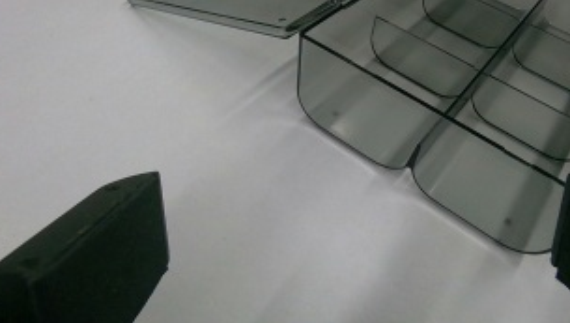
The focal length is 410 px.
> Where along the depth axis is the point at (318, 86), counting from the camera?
6.6 inches
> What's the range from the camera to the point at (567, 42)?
9.6 inches
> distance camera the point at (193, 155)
7.0 inches
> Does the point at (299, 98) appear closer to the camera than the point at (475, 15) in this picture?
Yes
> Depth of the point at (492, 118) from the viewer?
7.9 inches
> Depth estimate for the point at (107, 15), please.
9.3 inches
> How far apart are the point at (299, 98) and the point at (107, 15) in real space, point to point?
5.2 inches
